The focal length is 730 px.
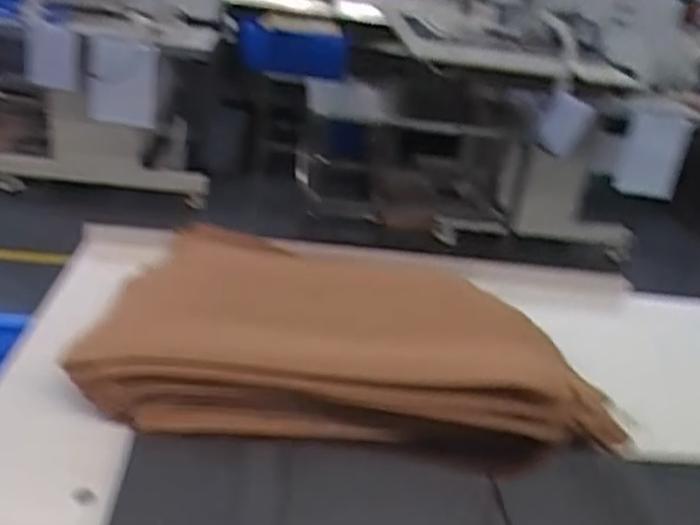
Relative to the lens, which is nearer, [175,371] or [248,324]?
[175,371]

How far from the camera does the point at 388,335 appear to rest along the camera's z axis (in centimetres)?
58.7

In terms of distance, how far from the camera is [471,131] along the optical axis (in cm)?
284.9

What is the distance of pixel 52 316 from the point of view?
59.8cm

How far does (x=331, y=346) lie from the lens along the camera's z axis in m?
0.558

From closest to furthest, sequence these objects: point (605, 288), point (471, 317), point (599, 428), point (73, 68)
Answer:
point (599, 428)
point (471, 317)
point (605, 288)
point (73, 68)

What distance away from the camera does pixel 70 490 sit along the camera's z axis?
44.8 centimetres

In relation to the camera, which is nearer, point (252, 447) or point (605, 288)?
point (252, 447)

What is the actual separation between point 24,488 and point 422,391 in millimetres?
269

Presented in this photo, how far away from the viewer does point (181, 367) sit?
512 mm

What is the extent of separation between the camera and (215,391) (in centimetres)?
50.8

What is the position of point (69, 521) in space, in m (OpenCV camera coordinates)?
(-0.167, 0.154, 0.434)

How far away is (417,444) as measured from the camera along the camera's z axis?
1.701 ft

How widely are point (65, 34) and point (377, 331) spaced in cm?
232.9

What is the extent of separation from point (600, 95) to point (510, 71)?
1.211 feet

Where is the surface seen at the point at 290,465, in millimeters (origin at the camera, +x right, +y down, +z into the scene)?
(-39, 135, 484)

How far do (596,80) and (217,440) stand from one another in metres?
2.557

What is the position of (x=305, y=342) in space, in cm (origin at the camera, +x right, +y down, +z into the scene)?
(-3.3, 6.0, 55.4)

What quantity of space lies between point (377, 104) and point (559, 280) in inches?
79.89

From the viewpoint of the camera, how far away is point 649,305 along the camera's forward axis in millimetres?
839

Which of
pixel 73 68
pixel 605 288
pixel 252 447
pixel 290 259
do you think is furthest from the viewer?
pixel 73 68

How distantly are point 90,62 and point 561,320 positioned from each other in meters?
2.237
